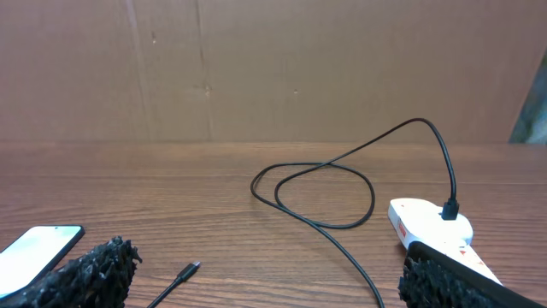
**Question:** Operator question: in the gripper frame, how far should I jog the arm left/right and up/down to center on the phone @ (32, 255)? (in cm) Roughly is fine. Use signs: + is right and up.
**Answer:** -29, -18

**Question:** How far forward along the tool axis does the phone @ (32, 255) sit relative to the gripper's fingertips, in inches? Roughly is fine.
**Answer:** 7

